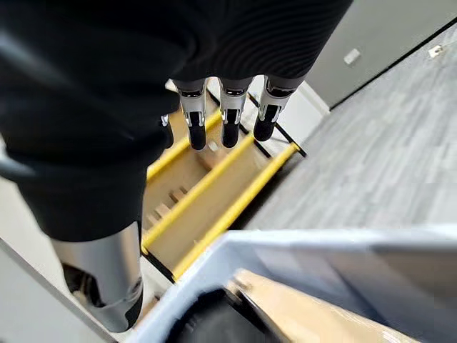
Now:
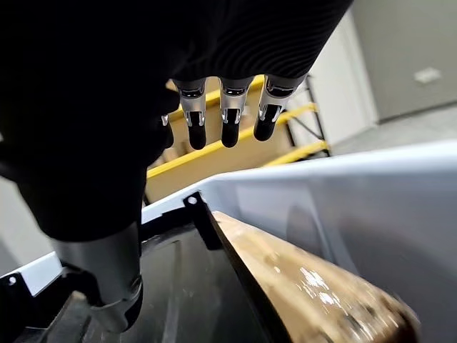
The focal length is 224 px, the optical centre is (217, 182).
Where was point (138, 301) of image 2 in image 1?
on the gripper
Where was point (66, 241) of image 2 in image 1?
on the gripper
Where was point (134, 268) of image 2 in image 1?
on the gripper
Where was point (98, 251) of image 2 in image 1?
on the gripper
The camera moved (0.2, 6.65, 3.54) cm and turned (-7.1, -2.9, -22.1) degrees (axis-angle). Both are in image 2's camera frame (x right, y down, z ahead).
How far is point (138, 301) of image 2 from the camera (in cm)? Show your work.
In image 1: it moves with the camera, so can't triangulate
Depth by eye ≈ 9.8 cm
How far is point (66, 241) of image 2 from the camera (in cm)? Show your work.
In image 1: it moves with the camera, so can't triangulate
Depth by eye ≈ 7.2 cm
